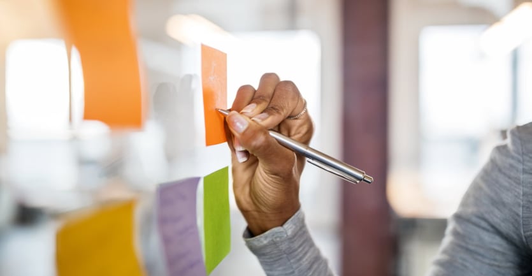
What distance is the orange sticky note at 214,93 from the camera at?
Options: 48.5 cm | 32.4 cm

48.5 cm

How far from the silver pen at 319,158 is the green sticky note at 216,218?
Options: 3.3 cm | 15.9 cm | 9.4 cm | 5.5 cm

9.4 cm

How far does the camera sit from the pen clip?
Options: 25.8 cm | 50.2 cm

50.2 cm

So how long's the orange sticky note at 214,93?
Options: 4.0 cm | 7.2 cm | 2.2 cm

7.2 cm

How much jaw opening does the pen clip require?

0.4 cm.

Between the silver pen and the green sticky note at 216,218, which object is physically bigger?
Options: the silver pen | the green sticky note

the silver pen

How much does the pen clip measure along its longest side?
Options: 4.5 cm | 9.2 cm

4.5 cm

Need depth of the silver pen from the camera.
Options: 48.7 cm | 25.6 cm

48.7 cm

